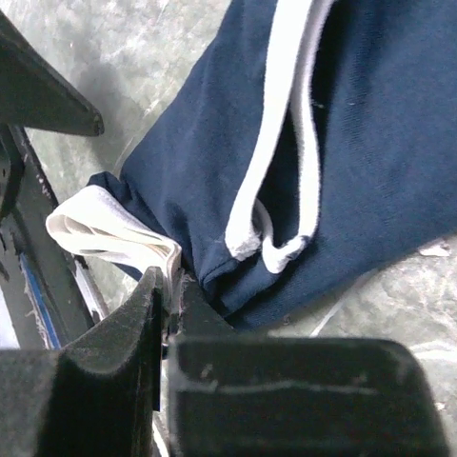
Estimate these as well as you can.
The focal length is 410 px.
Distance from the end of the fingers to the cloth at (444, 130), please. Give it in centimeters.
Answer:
9.4 centimetres
